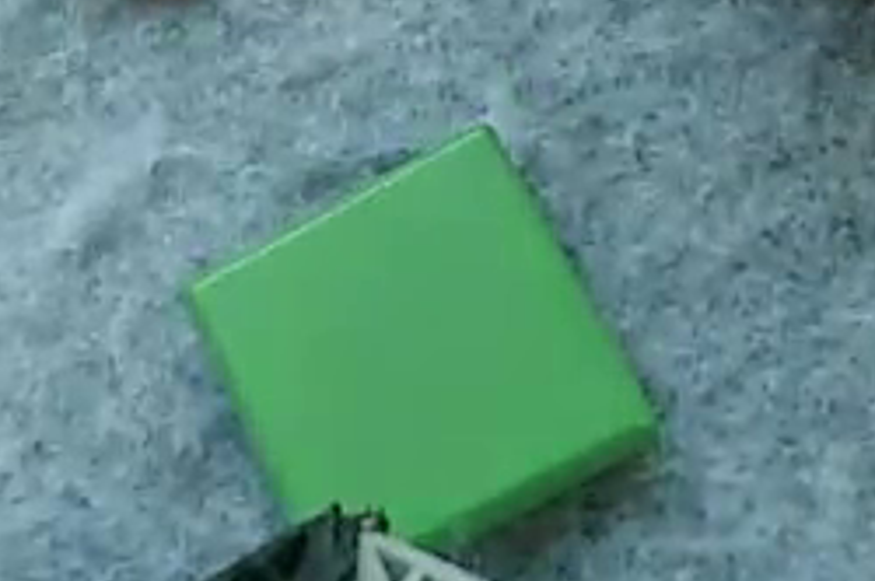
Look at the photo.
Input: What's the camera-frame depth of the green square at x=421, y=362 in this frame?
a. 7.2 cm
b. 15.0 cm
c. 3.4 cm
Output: b
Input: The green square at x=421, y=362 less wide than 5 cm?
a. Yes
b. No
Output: a
